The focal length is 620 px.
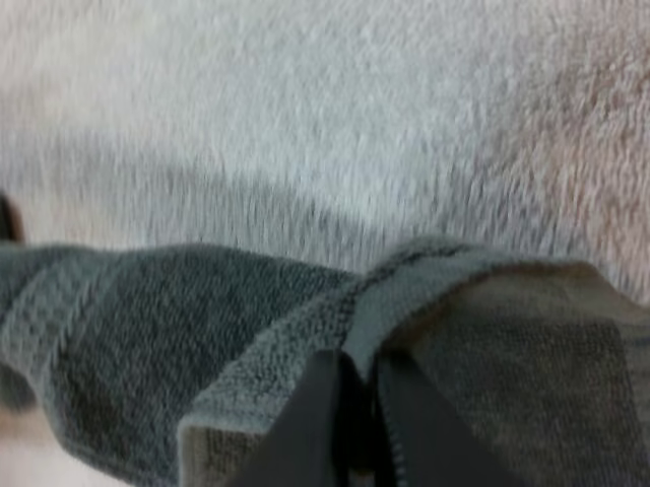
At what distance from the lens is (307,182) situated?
0.276 metres

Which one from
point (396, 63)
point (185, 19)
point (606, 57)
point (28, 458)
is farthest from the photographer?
point (28, 458)

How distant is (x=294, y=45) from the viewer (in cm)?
26.8

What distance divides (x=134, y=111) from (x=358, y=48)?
5.51 inches

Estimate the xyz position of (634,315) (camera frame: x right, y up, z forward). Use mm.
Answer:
(105, -22, 217)

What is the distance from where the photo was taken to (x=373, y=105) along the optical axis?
0.252m

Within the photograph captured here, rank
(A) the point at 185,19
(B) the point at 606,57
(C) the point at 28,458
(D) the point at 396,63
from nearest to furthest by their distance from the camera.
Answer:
(B) the point at 606,57
(D) the point at 396,63
(A) the point at 185,19
(C) the point at 28,458

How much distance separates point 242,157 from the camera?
29.5 centimetres

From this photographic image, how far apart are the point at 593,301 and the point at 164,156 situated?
0.717 ft

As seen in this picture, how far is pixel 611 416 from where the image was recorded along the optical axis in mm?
214

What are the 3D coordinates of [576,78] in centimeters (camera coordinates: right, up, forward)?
(8.2, 5.8, 20.9)

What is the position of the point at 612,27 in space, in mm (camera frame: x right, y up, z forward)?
(90, 73, 201)

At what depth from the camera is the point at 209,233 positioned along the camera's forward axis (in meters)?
0.315

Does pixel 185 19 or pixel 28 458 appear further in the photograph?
pixel 28 458

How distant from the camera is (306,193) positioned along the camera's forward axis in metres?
0.277

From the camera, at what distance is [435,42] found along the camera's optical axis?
0.767 ft

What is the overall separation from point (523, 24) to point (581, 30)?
20 mm

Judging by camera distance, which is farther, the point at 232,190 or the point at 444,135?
the point at 232,190

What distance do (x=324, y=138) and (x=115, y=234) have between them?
0.157m

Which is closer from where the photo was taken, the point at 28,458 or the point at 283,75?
the point at 283,75

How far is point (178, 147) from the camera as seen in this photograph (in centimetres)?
31.7

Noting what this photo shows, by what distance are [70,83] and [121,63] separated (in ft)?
0.150

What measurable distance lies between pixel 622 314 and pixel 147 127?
24.3 centimetres
